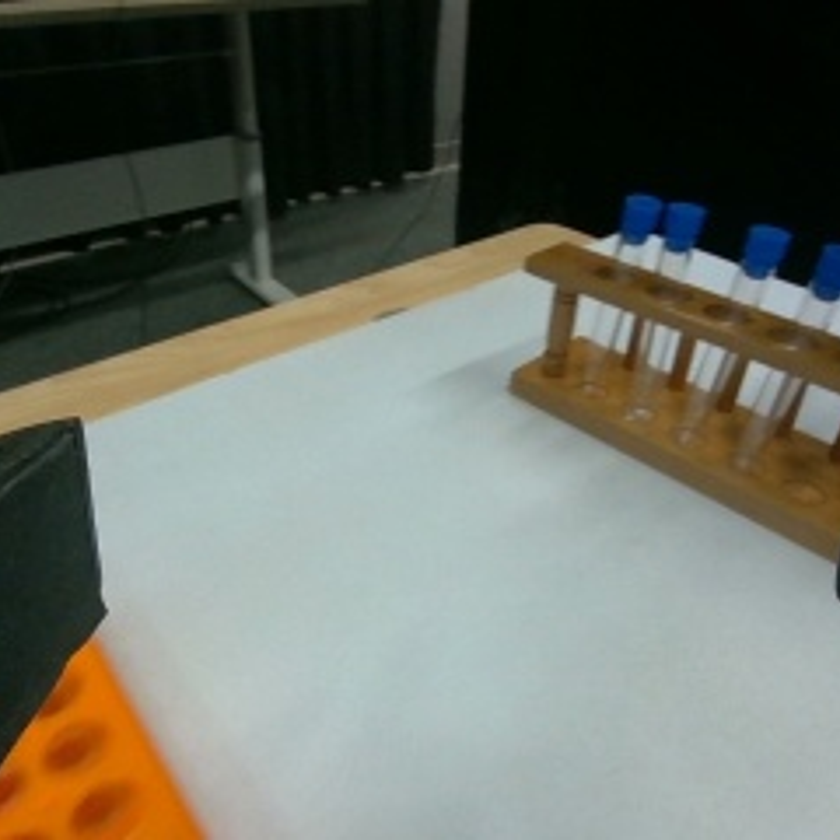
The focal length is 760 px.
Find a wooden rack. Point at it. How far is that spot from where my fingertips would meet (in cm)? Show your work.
Where the fingertips would meet: at (460, 472), depth ≈ 11.4 cm
Wooden rack: at (796, 488), depth ≈ 35.7 cm
Ahead = object depth - fingertip depth = 35.7 - 11.4 = 24.3 cm
Right of the fingertips ≈ 17.9 cm
Down from the fingertips ≈ 2.4 cm
Straight-line distance = sqrt(ahead^2 + right^2 + down^2) = sqrt(24.3^2 + 17.9^2 + 2.4^2) = 30.3 cm
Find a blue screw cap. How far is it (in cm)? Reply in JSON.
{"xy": [638, 208], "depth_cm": 35.2}
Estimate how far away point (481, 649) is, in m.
0.296
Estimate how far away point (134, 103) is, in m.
1.927
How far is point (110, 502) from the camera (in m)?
0.364
